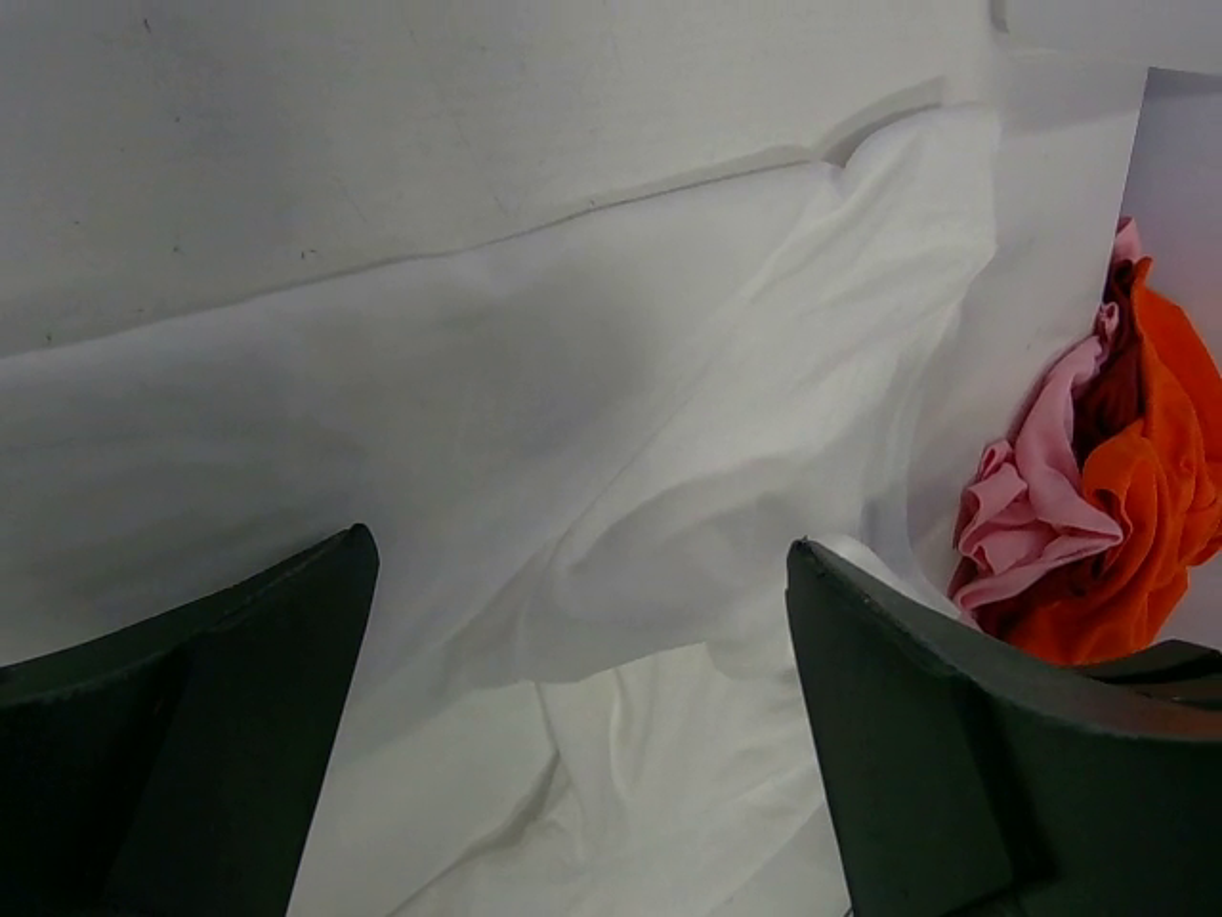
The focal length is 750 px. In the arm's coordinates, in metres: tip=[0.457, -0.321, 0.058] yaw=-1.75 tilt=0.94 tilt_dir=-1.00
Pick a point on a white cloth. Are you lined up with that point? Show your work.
White cloth: pixel (587, 421)
Going straight down, the gripper lands at: (474, 505)
Gap right in the picture ≈ 0.034 m
Gap up in the picture ≈ 0.014 m
Picture right, in the arm's axes = (cos(yaw), sin(yaw)) = (cos(-1.75), sin(-1.75)) = (-0.178, -0.984)
Picture up, in the arm's axes = (-sin(yaw), cos(yaw)) = (0.984, -0.178)
Move = gap right * picture right + gap up * picture up = 0.034 * (-0.178, -0.984) + 0.014 * (0.984, -0.178) = (0.008, -0.036) m
Target = tip + move = (0.457, -0.321) + (0.008, -0.036) = (0.465, -0.357) m
Length of the move = sqrt(0.008^2 + (-0.036)^2) = 0.037 m
Lined up (within 0.02 m)? 0.037 >= 0.02, so no
